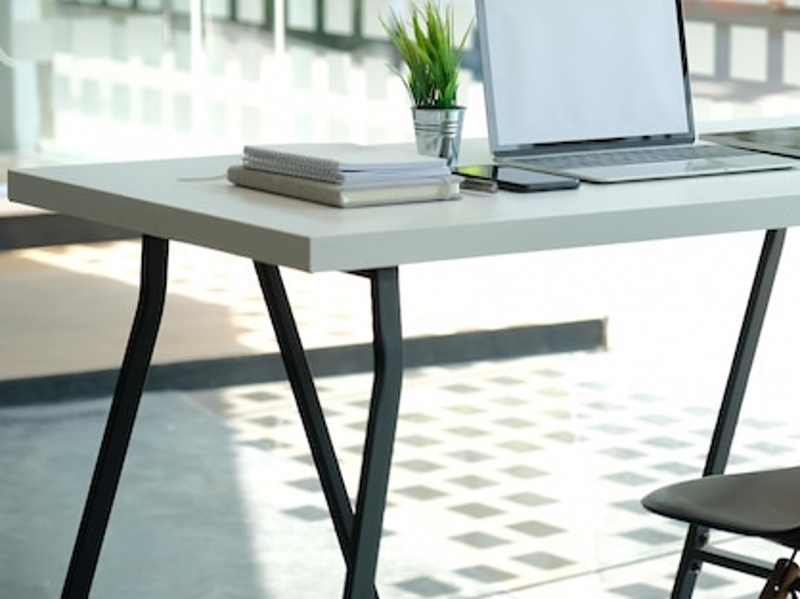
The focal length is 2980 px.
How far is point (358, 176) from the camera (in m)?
3.299
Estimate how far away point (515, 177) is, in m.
3.467
